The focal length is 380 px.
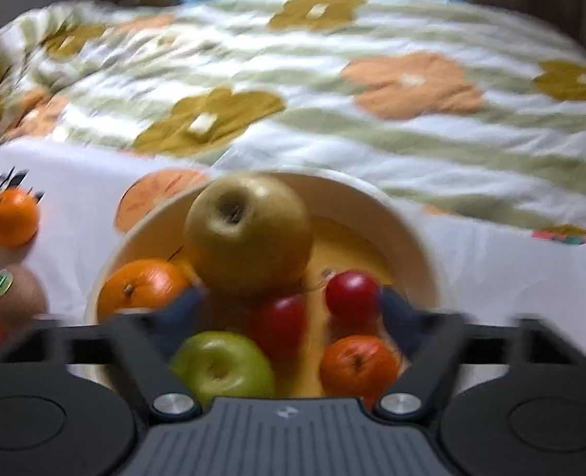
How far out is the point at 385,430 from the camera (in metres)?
0.05

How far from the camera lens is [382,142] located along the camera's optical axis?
0.59 meters

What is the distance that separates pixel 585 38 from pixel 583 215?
89.6 centimetres

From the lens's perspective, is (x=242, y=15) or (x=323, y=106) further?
(x=242, y=15)

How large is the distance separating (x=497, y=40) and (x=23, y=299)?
1.01m

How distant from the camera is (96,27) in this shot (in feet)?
3.59

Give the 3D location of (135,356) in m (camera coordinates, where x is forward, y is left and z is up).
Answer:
(0.074, 0.033, -0.026)

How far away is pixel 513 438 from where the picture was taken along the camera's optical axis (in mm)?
47

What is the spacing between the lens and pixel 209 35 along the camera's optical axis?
961 mm

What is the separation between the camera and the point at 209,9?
1.07 m

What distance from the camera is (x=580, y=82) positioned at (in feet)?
1.97

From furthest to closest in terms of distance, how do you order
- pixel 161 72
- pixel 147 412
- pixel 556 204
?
pixel 161 72 → pixel 556 204 → pixel 147 412

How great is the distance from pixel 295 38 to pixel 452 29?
399 millimetres

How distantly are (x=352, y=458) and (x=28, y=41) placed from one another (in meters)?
1.31

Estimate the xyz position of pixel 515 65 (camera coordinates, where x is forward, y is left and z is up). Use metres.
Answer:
(0.685, -0.494, 0.366)

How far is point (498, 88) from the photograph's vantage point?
64.2 cm

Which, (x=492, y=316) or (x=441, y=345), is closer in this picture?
(x=441, y=345)

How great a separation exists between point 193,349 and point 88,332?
81mm

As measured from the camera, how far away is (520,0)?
0.91 metres

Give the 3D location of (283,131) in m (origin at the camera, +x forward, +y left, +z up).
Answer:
(0.620, 0.015, 0.175)

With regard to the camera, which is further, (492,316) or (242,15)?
(242,15)

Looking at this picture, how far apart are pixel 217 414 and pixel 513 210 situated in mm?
503

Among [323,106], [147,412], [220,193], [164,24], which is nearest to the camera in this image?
[147,412]
